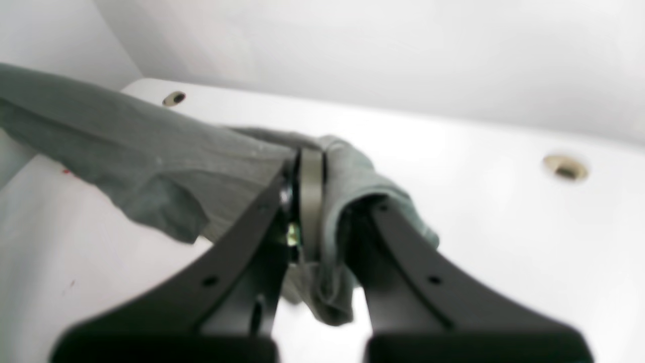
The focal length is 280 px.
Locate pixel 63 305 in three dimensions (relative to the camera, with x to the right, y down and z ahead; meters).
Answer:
(-0.395, 0.188, 0.413)

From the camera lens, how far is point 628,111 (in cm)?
47.2

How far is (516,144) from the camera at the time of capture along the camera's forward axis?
52.0 cm

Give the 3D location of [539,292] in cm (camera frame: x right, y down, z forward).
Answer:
(28.4, 14.5, 35.9)

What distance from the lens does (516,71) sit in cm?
49.0

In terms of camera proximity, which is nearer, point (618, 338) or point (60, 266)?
point (618, 338)

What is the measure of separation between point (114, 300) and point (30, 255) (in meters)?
0.22

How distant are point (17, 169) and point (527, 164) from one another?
110.2 cm

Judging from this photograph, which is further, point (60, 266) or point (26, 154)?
point (26, 154)

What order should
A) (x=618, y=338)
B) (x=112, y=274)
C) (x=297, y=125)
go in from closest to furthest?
1. (x=618, y=338)
2. (x=112, y=274)
3. (x=297, y=125)

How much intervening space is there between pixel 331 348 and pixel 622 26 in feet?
2.02

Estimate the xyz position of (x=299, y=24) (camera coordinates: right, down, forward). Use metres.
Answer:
(-0.049, -0.324, 0.569)

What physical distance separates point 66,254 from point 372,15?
0.69 m

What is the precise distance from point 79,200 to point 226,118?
0.34 metres

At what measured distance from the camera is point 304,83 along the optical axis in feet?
2.20

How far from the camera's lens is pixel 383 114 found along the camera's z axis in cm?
61.9

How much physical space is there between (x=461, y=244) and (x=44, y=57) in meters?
1.00

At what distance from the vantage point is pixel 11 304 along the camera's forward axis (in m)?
0.42

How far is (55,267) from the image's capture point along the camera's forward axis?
0.46 metres

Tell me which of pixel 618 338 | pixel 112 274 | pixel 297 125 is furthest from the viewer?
pixel 297 125

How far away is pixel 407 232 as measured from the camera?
0.244ft

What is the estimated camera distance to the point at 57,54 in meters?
0.67

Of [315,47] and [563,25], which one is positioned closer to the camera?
[563,25]
